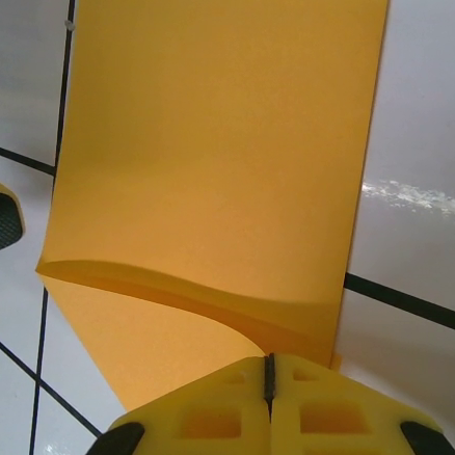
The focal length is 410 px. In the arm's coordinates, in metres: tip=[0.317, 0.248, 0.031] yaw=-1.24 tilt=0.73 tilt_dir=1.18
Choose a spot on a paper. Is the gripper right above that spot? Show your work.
Paper: at (223, 88)
Going straight down, the gripper lands at: (311, 356)
Gap right in the picture ≈ -0.025 m
Gap up in the picture ≈ 0.076 m
Picture right, in the arm's axes = (cos(yaw), sin(yaw)) = (cos(-1.24), sin(-1.24)) = (0.325, -0.946)
Picture up, in the arm's axes = (-sin(yaw), cos(yaw)) = (0.946, 0.325)
Move = gap right · picture right + gap up · picture up = -0.025 · (0.325, -0.946) + 0.076 · (0.946, 0.325) = (0.064, 0.048) m
New position = tip + move = (0.317, 0.248) + (0.064, 0.048) = (0.381, 0.296) m
Length of the move = √(0.064² + 0.048²) = 0.080 m
Lined up (within 0.02 m)? 0.080 ≥ 0.02, so no
